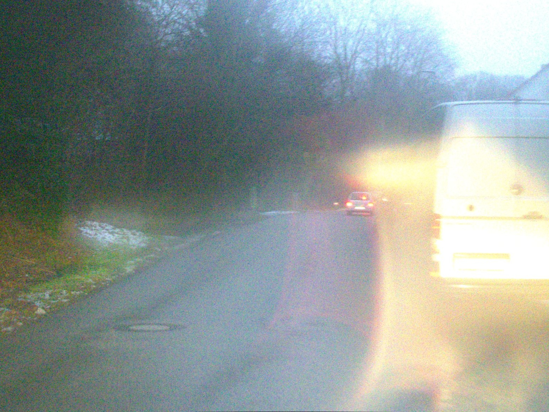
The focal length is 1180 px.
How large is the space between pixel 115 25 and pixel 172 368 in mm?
10972

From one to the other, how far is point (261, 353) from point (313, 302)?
14.7 ft

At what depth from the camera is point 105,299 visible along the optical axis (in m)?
15.8

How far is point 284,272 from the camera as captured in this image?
838 inches

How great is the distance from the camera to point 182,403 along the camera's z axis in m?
8.32

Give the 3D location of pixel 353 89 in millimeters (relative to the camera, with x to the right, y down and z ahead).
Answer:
(3308, -4825, 48880)

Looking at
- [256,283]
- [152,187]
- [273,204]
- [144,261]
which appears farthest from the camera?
[273,204]

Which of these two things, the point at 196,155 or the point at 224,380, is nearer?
the point at 224,380

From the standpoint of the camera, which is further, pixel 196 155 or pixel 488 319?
pixel 196 155

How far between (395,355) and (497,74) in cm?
366

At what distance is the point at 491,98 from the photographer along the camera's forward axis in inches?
510

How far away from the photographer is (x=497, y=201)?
12.8 metres

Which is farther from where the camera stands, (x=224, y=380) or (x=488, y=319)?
(x=488, y=319)

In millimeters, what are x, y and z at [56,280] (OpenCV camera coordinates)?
(-3584, 1218, 19379)

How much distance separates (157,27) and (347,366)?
1217 centimetres

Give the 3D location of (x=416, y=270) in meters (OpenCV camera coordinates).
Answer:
(1.56, 0.70, 12.94)

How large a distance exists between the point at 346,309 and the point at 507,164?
317cm

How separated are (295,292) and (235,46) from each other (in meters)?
28.6

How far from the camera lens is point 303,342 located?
37.9ft

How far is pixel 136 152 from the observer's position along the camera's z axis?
104 ft

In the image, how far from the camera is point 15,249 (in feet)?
72.4

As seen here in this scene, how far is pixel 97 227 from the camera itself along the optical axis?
28.0m

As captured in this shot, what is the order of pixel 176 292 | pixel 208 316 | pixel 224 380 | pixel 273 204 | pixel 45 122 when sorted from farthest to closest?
pixel 273 204
pixel 45 122
pixel 176 292
pixel 208 316
pixel 224 380
